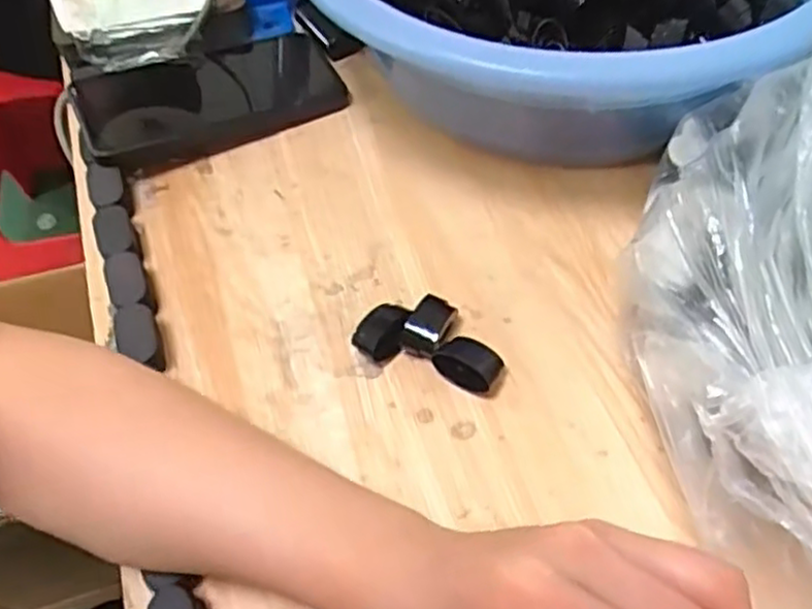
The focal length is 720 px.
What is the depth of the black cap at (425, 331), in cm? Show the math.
Opposite edges: (443, 299), (409, 354)
Physical size ~ 3.4 cm
Apparent size = sqrt((443 - 409)**2 + (354 - 299)**2) = 65 px
Depth = focal length * physical size / apparent size = 720 * 3.4 / 65 = 37.7 cm
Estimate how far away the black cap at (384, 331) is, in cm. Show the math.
Opposite edges: (405, 308), (365, 358)
Physical size ~ 3.3 cm
Apparent size = sqrt((405 - 365)**2 + (358 - 308)**2) = 64 px
Depth = focal length * physical size / apparent size = 720 * 3.3 / 64 = 37.1 cm
